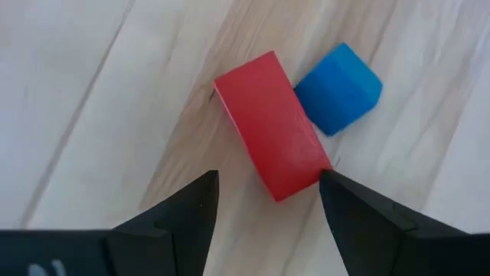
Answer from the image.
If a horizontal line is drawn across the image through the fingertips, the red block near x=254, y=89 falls above it.
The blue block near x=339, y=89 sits 0.05 meters from the gripper's fingertips.
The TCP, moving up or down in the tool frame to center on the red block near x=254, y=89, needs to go 0.04 meters up.
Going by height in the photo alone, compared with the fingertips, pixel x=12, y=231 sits lower.
